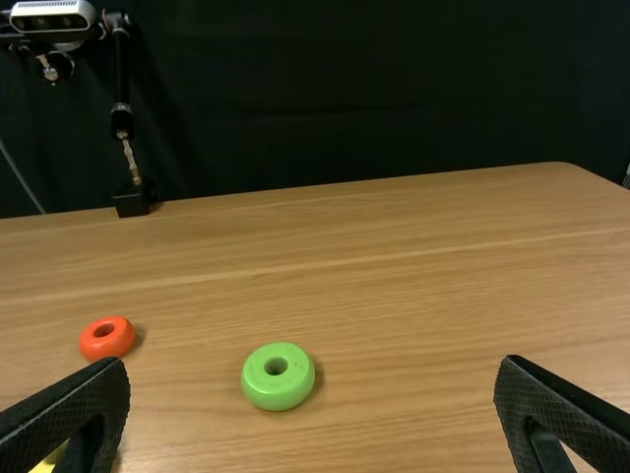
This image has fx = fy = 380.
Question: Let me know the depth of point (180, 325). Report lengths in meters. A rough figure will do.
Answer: 0.35

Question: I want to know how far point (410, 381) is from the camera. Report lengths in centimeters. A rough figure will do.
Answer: 28

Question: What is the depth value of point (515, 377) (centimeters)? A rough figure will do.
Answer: 8

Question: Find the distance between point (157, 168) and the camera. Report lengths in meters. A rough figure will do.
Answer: 0.72

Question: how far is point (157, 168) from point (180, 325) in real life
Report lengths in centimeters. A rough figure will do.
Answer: 46

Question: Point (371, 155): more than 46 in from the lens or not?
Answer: nope

